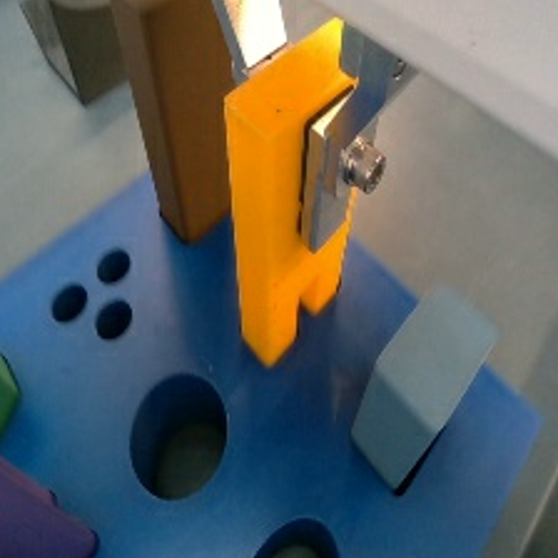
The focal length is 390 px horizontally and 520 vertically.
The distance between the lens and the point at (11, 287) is 20.4 cm.
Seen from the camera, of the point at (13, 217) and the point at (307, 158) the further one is the point at (13, 217).
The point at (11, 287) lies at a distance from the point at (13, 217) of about 11.2 cm.
